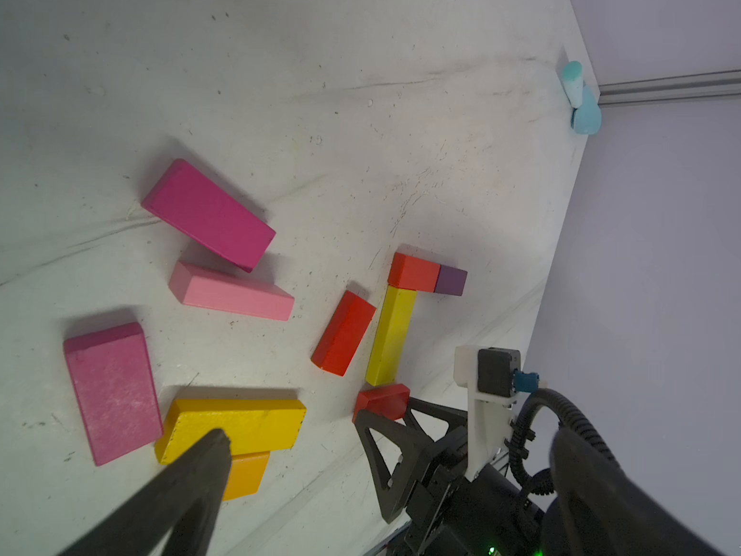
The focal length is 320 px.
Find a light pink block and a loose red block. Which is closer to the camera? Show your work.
Light pink block: pixel (232, 293), depth ≈ 17.3 cm
Loose red block: pixel (346, 333), depth ≈ 26.0 cm
Comparison: 17.3 < 26.0
Closer to the camera: light pink block
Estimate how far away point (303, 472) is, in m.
0.280
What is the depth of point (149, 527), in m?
0.064
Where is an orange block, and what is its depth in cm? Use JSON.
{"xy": [245, 473], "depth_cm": 21.9}
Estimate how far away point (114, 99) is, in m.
0.145
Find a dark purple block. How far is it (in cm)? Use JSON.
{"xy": [451, 280], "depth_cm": 36.0}
